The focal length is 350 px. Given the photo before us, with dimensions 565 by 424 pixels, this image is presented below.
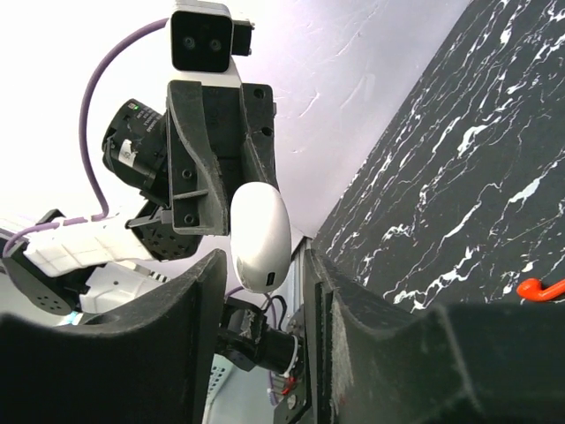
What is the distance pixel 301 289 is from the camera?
69.1cm

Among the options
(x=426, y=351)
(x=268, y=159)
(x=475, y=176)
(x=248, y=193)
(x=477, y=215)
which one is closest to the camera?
(x=426, y=351)

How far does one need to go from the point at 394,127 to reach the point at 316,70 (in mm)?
174

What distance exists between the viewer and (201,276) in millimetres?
106

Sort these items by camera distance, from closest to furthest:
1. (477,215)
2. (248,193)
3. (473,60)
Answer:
1. (248,193)
2. (477,215)
3. (473,60)

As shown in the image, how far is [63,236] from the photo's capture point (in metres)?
0.410

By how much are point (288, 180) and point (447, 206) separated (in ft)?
1.323

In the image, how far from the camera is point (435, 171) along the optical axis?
0.424 meters

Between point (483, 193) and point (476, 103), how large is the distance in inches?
5.51

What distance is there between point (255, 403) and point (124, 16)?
0.718 metres

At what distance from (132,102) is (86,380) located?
0.966ft

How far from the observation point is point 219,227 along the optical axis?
6.75 inches

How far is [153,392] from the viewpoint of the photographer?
0.064 metres

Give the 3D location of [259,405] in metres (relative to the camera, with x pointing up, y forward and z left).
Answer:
(-0.344, 0.625, 0.044)

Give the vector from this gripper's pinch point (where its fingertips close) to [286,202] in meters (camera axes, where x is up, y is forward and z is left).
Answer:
(0.044, 0.609, -0.015)

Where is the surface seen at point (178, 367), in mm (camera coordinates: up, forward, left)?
(-36, 80, 24)

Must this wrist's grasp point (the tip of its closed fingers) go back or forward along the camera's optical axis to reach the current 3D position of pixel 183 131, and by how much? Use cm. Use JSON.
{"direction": "forward", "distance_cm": 6.0}

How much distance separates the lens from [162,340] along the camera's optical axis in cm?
6.9

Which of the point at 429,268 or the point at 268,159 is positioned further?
the point at 429,268

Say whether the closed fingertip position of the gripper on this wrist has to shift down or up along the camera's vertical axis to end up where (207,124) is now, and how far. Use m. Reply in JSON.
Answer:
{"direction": "up", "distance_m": 0.079}

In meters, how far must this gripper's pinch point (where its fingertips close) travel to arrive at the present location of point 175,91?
0.134

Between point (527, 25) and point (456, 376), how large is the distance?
482mm

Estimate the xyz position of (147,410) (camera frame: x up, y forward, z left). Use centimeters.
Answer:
(-3.8, 6.7, 2.6)

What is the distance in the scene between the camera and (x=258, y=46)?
615 mm

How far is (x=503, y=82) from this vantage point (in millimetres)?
374

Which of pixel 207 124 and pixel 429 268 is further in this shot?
pixel 429 268

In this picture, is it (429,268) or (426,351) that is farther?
(429,268)
